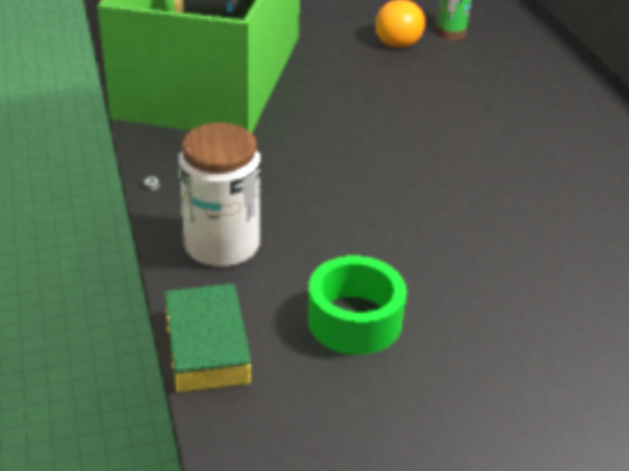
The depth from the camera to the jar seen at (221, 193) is 99.3cm.
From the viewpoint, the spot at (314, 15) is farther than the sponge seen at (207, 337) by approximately 63.1cm.
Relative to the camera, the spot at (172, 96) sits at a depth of 125.2cm.
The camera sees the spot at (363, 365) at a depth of 95.7cm.
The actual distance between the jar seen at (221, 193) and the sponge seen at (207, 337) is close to 15.9cm.
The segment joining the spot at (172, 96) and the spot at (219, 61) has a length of 9.1cm.
